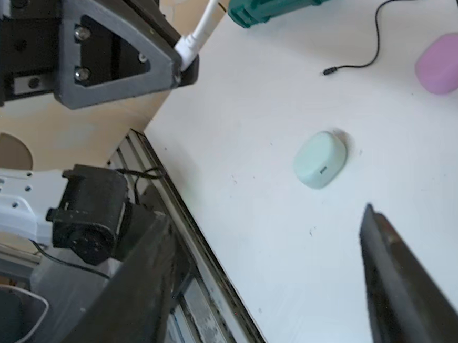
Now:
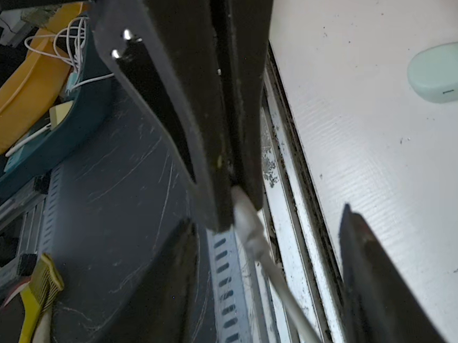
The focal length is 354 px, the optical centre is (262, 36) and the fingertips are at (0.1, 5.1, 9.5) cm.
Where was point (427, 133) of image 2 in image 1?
[324, 212]
